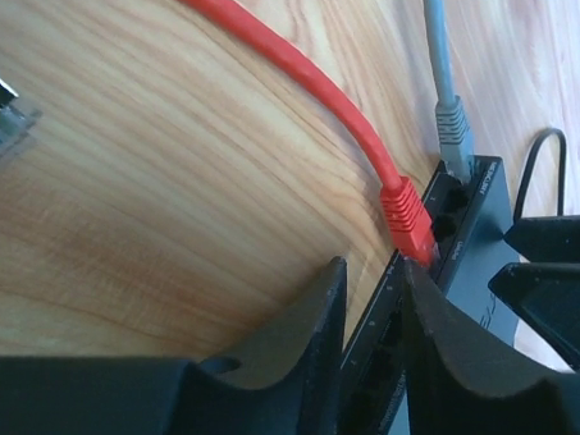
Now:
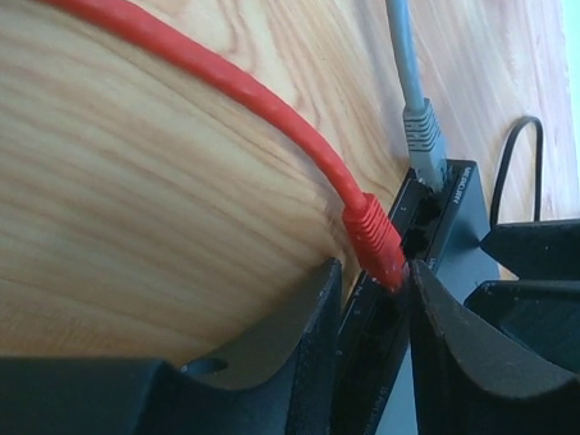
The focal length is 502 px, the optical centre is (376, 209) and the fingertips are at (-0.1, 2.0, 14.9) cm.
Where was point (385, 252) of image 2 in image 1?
[417, 231]
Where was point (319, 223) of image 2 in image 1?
[358, 202]
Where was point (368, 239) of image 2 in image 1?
[402, 218]
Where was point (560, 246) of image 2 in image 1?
[579, 239]
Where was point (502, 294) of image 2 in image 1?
[524, 276]
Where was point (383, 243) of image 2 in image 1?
[415, 223]
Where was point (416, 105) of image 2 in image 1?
[448, 101]
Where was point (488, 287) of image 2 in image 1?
[511, 268]
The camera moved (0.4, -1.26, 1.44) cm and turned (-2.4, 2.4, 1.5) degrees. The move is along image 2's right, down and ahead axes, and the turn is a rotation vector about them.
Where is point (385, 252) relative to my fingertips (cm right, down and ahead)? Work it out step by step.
Same point in image 1: (417, 231)
Lens distortion: small
Corrected for the turn = (417, 231) rotated by (2.4, -2.4, -1.5) degrees = (396, 209)
Disparity in y = 209 − 252 = -43 px
Pixels from centre = 209 − 209 = 0 px
Depth = (focal length × move down − pixels from centre × move ahead) / disparity = (502 × (-1.26) − 0 × 1.44) / (-43) = (-632.52 − 0) / (-43) = -632.52 / (-43) = 14.7 cm
Right of the camera = (x − centre x) × depth / focal length = (385 − 376) × 14.7 / 502 = 0.3 cm
Down from the camera = (y − centre y) × depth / focal length = (252 − 209) × 14.7 / 502 = 1.3 cm
Offset = (right, down, depth) − fingertips = (0.3, 1.3, 14.7) − (-0.1, 2.0, 14.9) = (0.4, -0.7, -0.2) cm
Would the fingertips close on that exact spot? yes
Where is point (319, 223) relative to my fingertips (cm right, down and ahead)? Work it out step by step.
Same point in image 1: (358, 202)
Lens distortion: small
Corrected for the turn = (358, 202) rotated by (2.4, -2.4, -1.5) degrees = (336, 182)
Disparity in y = 182 − 223 = -41 px
Pixels from centre = 182 − 209 = -27 px
Depth = (focal length × move down − pixels from centre × move ahead) / disparity = (502 × (-1.26) − (-27) × 1.44) / (-41) = (-632.52 − (-38.88)) / (-41) = -593.64 / (-41) = 14.5 cm
Right of the camera = (x − centre x) × depth / focal length = (319 − 376) × 14.5 / 502 = -1.6 cm
Down from the camera = (y − centre y) × depth / focal length = (223 − 209) × 14.5 / 502 = 0.4 cm
Offset = (right, down, depth) − fingertips = (-1.6, 0.4, 14.5) − (-0.1, 2.0, 14.9) = (-1.5, -1.6, -0.4) cm
Would the fingertips close on that exact spot? maybe
